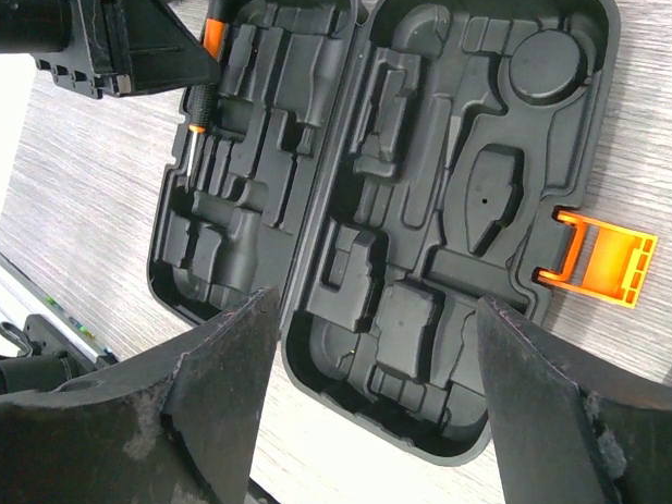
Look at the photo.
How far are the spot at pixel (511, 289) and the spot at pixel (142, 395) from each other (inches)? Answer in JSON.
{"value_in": 8.2}
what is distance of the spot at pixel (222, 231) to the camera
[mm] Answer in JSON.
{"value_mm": 361}
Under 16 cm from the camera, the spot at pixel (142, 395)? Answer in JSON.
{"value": true}
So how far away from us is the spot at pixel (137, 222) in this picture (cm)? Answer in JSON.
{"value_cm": 46.0}
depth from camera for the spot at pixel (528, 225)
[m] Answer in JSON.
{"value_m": 0.217}
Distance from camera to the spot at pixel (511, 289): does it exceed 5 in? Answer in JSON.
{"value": true}
